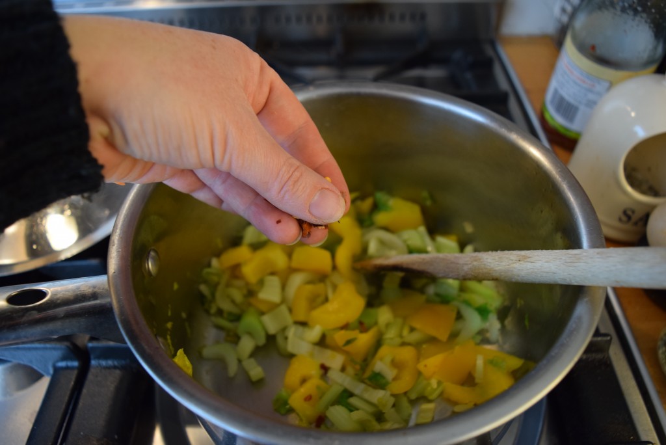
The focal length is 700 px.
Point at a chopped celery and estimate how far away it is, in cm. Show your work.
Pixel: (363, 390)
Endpoints: (328, 371), (392, 405)
Span in pixels = sqrt((392 - 328)^2 + (405 - 371)^2) = 72 px
Real span ≈ 3.0 cm
Distance from the camera = focal length * real span / span in pixels = 700 * 3.0 / 72 = 29.2 cm
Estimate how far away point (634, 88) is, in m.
0.291
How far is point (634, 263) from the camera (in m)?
0.217
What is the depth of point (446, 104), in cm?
30.5
